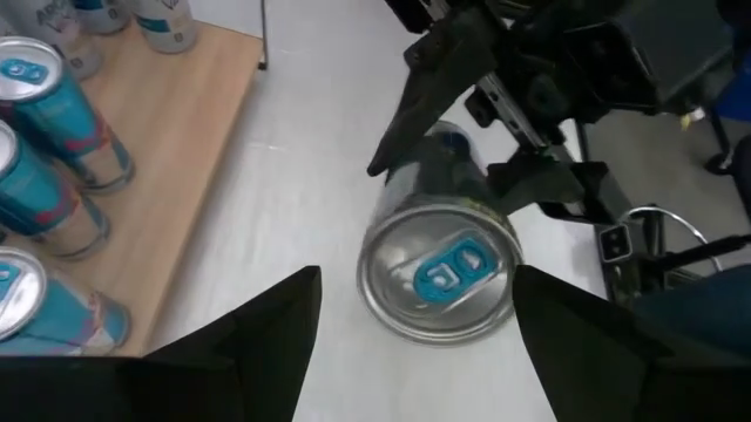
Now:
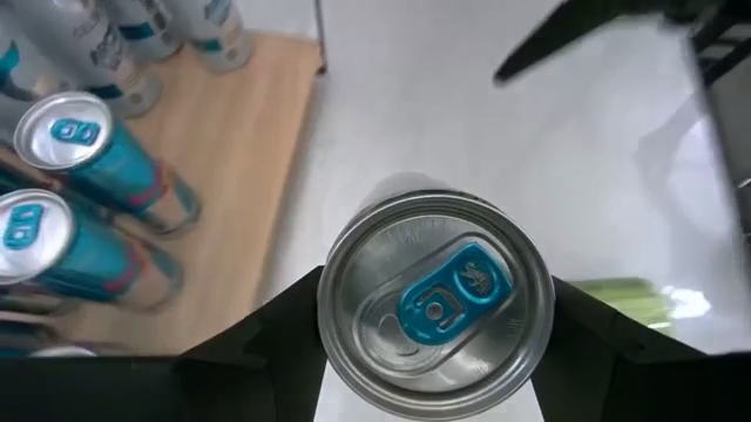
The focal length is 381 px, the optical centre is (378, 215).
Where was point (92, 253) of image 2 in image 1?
[26, 182]
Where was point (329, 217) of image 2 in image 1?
[257, 193]
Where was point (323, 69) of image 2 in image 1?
[263, 66]
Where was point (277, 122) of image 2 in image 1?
[216, 103]
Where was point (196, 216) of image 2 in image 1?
[130, 175]
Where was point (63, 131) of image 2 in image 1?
[12, 69]
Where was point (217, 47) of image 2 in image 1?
[164, 28]
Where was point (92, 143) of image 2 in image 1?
[39, 83]
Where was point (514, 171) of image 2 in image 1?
hidden
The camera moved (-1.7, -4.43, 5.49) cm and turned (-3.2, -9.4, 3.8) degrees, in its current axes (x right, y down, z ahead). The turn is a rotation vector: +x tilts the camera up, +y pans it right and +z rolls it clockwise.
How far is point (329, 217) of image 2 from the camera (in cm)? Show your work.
Same point in image 1: (257, 193)
Lens distortion: small
Without the rotation = (257, 193) rotated by (3.2, 9.4, -3.8) degrees = (321, 179)
Parallax in y = 179 - 217 = -38 px
Pixels from centre = 179 - 215 = -36 px
Depth = (focal length * move down - pixels from centre * move ahead) / parallax = (381 * (-4.43) - (-36) * 5.49) / (-38) = (-1687.83 - (-197.64)) / (-38) = -1490.19 / (-38) = 39.2 cm
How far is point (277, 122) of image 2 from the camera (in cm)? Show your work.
Same point in image 1: (216, 103)
Lens distortion: small
Without the rotation = (216, 103) rotated by (3.2, 9.4, -3.8) degrees = (276, 95)
Parallax in y = 95 - 122 = -27 px
Pixels from centre = 95 - 215 = -120 px
Depth = (focal length * move down - pixels from centre * move ahead) / parallax = (381 * (-4.43) - (-120) * 5.49) / (-27) = (-1687.83 - (-658.8)) / (-27) = -1029.03 / (-27) = 38.1 cm
